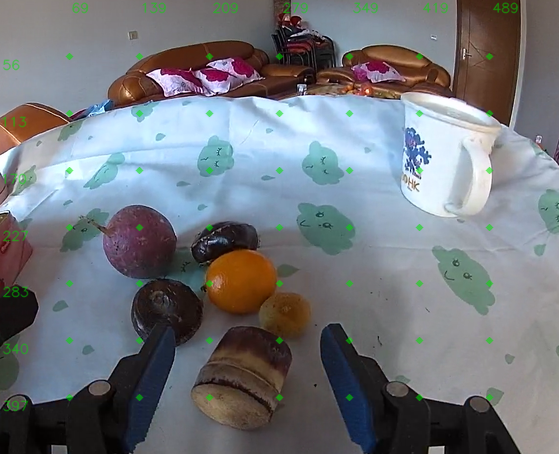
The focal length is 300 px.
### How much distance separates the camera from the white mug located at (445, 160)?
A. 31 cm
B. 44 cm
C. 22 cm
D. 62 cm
C. 22 cm

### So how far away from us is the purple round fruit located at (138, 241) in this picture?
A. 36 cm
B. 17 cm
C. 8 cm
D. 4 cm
B. 17 cm

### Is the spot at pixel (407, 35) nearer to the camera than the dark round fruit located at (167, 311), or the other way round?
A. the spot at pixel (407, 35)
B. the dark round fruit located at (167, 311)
B. the dark round fruit located at (167, 311)

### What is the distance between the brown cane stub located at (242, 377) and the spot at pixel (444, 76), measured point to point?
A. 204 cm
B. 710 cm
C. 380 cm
C. 380 cm

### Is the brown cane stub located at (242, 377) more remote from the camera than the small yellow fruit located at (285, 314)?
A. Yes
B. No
B. No

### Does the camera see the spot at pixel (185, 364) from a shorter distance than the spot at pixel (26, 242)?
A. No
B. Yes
B. Yes

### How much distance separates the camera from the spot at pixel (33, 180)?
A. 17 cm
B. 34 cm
B. 34 cm

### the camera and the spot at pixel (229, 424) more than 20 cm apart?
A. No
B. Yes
A. No

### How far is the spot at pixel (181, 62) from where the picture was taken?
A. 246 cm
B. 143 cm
A. 246 cm

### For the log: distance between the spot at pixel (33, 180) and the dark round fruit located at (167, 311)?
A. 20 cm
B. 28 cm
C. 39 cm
C. 39 cm

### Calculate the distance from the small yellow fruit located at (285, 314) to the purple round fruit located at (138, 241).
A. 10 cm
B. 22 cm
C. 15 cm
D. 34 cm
A. 10 cm

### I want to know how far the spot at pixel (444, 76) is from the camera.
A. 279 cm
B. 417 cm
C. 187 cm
A. 279 cm

